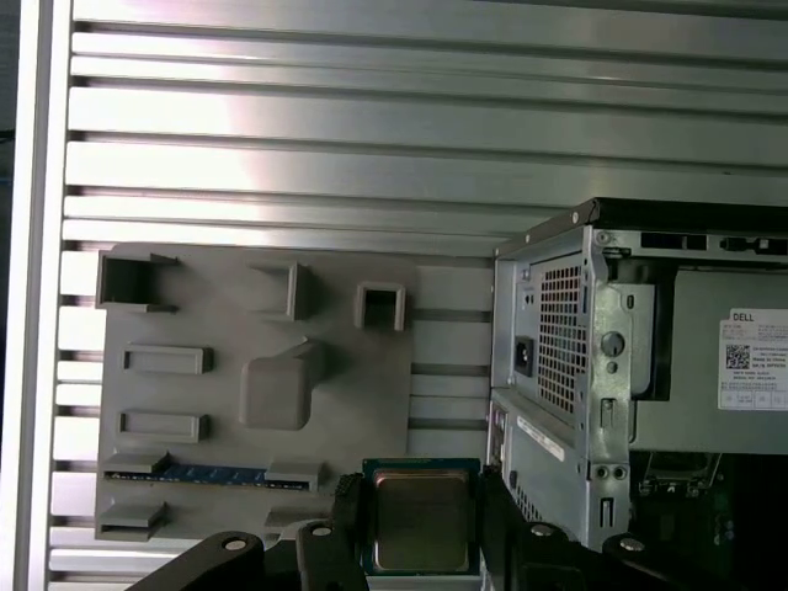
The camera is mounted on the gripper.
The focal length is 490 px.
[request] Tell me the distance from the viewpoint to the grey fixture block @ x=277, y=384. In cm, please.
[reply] 20.8 cm.
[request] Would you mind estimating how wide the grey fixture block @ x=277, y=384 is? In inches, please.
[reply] 1.2 in.
